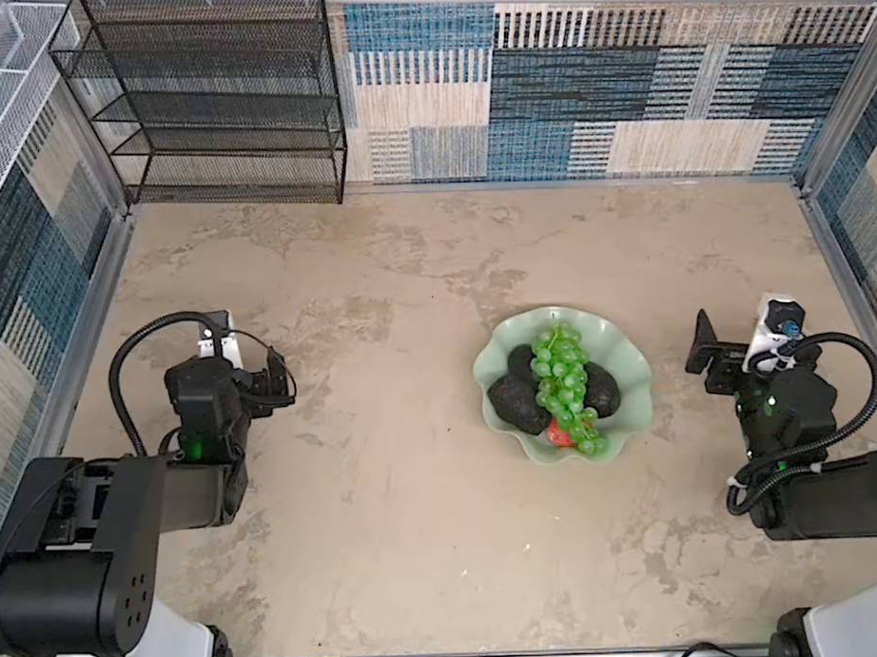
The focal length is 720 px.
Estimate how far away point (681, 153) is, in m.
1.239
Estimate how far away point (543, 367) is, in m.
0.893
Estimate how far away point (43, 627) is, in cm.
44.1
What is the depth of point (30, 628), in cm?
44.2
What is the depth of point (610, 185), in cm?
124.6
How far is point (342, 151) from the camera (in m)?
1.179
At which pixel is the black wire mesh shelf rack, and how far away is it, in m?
(196, 95), 1.123 m
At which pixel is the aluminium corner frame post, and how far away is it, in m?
(860, 106), 1.125 m
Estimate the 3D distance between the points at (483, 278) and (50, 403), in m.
0.657
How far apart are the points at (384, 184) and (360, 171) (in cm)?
4.9
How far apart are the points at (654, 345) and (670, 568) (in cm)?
30.7
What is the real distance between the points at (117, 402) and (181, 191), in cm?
58.5
